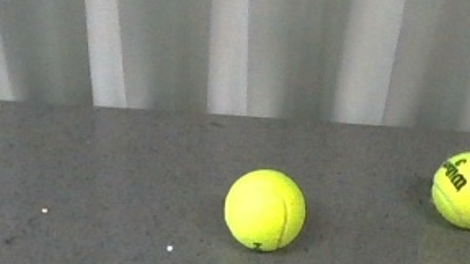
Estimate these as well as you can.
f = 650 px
**Question:** The tennis ball located at (263, 199) less wide than 4 inches?
**Answer:** Yes.

